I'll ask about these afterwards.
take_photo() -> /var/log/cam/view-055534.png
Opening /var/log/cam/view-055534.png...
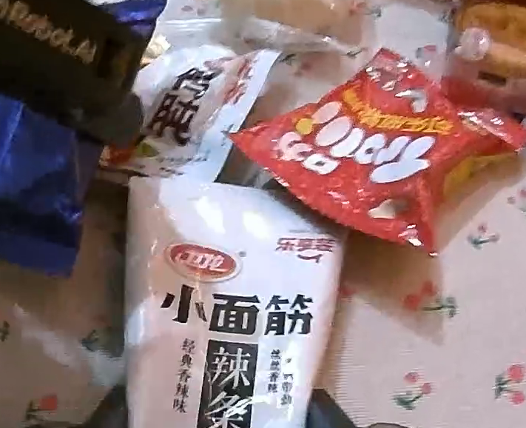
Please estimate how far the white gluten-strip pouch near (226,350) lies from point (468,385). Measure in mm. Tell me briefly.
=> Straight line: 84 millimetres.
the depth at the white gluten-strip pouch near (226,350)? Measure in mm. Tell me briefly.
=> 136 millimetres from the camera.
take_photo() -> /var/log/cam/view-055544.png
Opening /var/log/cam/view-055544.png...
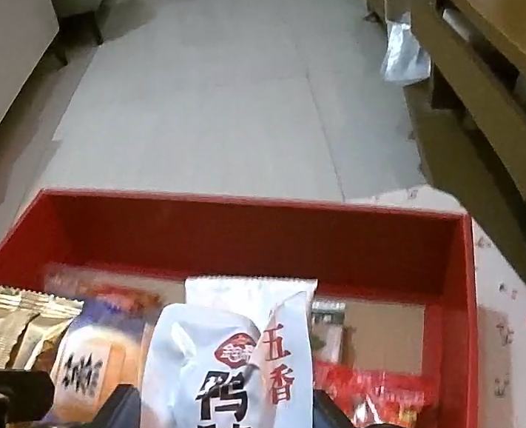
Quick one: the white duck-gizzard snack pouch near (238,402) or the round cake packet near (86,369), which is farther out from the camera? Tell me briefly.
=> That's the round cake packet.
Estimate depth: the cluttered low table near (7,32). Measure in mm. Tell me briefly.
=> Looks like 1105 millimetres.
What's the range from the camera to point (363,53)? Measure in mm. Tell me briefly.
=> The camera is 1326 millimetres from point (363,53).
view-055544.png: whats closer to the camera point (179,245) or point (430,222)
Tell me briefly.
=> Looks like point (430,222).
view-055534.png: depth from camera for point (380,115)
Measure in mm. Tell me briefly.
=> Estimated at 197 millimetres.
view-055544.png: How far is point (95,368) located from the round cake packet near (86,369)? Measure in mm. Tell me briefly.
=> Just about 5 millimetres.
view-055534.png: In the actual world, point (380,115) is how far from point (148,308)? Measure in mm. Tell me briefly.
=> It's about 110 millimetres.
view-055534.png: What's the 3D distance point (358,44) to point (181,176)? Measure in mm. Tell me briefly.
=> That's roughly 110 millimetres.
